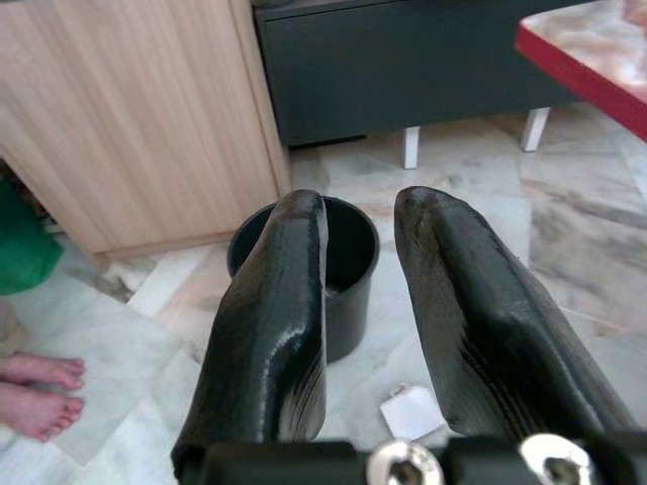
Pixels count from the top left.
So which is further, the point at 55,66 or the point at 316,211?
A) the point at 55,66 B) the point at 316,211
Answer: A)
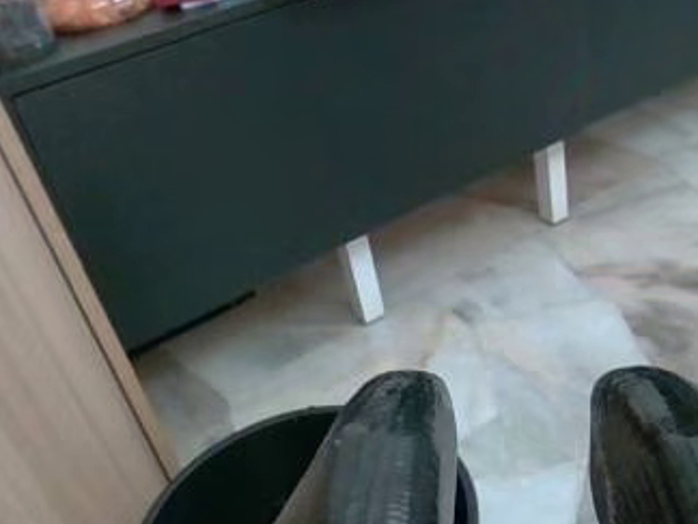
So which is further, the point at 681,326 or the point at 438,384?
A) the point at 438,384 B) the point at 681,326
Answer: B)
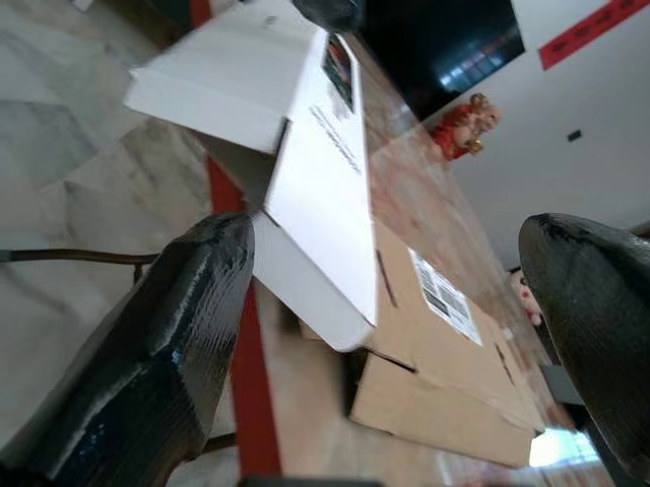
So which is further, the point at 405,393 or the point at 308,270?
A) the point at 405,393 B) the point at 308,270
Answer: A)
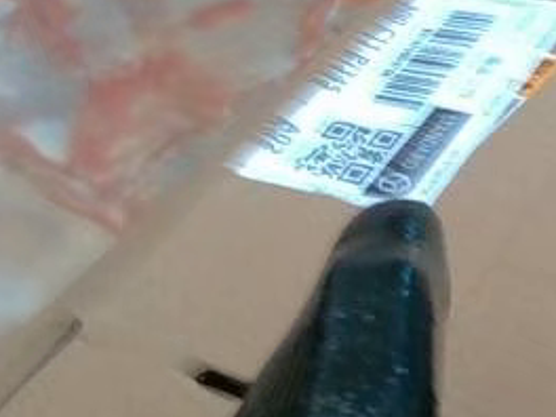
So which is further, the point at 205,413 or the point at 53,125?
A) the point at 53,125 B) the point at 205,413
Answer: A)
